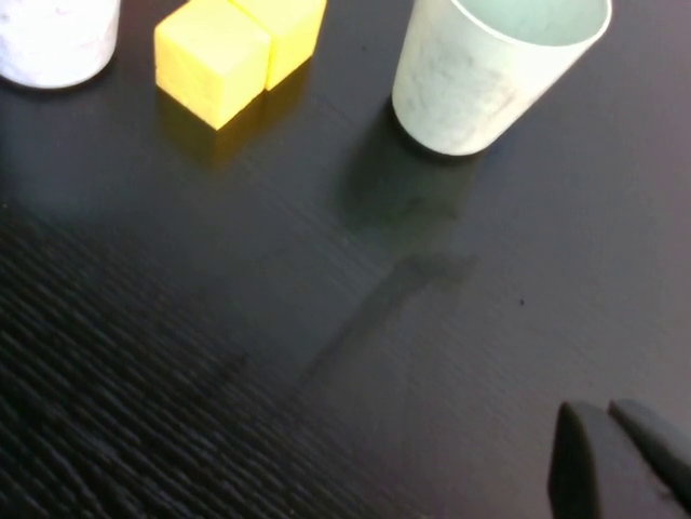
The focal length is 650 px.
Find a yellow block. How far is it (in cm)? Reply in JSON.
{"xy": [212, 51], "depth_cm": 28.4}
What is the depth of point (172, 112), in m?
0.311
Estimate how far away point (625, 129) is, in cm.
38.9
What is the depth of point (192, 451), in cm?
25.0
